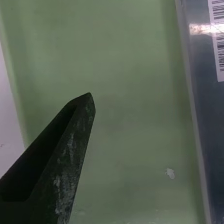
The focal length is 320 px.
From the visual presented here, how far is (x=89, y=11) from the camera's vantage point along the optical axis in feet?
0.463

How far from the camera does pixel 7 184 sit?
8.4 cm

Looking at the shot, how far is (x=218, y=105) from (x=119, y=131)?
0.156ft

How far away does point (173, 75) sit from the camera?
0.135 m

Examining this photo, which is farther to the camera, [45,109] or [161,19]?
[45,109]

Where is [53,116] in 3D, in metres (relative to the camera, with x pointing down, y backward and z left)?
(0.002, -0.153, 0.025)

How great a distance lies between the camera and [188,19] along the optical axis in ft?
0.390

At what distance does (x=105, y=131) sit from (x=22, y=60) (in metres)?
0.049

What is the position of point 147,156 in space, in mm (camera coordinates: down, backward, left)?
(20, -143, -16)

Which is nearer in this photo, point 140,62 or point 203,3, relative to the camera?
point 203,3

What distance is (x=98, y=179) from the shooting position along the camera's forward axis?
0.497ft

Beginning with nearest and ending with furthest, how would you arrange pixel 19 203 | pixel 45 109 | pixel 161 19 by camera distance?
pixel 19 203 < pixel 161 19 < pixel 45 109

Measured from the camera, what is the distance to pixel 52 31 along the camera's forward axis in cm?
14.7

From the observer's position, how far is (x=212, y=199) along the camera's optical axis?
12.4 centimetres

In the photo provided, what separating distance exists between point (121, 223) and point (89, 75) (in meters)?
0.070

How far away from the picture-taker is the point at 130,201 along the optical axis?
14.9cm

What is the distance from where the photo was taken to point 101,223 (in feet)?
0.507

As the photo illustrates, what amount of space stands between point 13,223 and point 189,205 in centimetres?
9.0

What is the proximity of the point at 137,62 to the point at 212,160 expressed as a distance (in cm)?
5.3

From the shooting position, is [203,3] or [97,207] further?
[97,207]

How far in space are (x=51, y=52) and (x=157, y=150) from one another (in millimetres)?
64

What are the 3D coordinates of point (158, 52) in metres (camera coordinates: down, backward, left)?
(-0.026, -0.135, -0.020)

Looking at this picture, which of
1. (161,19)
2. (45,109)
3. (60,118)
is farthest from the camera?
(45,109)
